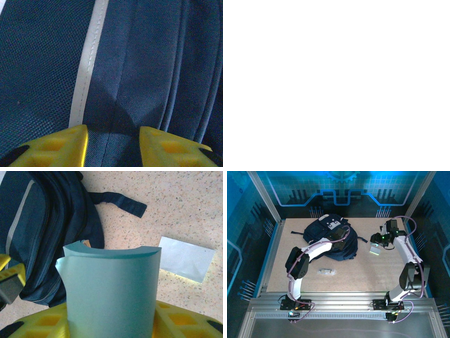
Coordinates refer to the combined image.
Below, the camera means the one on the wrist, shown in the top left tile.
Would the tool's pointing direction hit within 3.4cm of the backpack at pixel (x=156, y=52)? Nope.
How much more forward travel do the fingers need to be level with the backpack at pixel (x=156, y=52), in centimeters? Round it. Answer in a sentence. The approach-axis offset between the TCP and the backpack at pixel (x=156, y=52) is 3cm.
